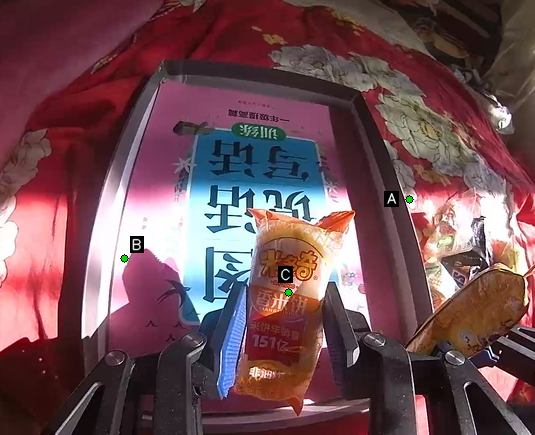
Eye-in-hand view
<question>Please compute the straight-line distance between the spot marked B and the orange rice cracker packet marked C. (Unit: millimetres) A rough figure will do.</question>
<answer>118</answer>
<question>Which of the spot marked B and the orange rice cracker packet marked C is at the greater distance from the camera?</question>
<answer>spot marked B</answer>
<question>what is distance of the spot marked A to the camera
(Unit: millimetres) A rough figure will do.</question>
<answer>241</answer>
